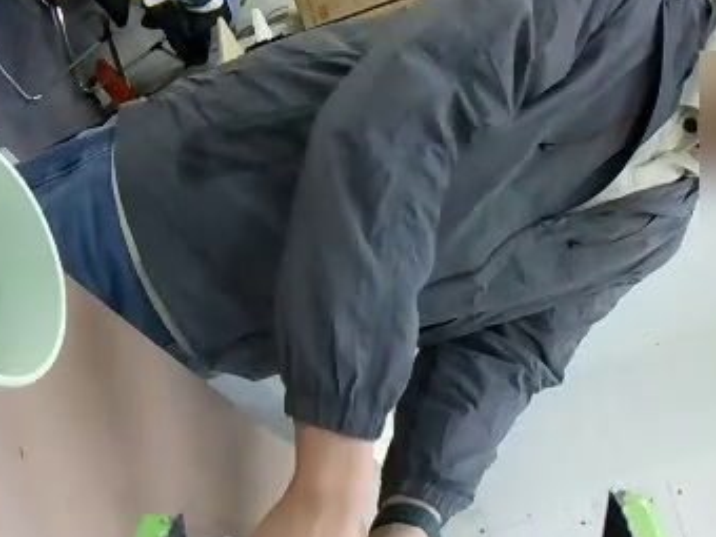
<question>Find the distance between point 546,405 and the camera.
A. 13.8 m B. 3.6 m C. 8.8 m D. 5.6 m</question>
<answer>B</answer>
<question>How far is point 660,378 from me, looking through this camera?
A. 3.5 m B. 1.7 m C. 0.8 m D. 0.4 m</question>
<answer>A</answer>
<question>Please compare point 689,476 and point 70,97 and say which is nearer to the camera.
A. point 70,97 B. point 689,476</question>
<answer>A</answer>
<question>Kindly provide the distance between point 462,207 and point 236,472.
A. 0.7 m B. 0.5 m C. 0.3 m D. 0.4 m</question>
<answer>D</answer>
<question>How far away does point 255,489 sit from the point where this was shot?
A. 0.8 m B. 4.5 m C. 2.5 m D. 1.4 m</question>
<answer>A</answer>
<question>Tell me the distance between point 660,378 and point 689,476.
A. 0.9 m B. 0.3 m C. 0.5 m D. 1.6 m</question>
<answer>C</answer>
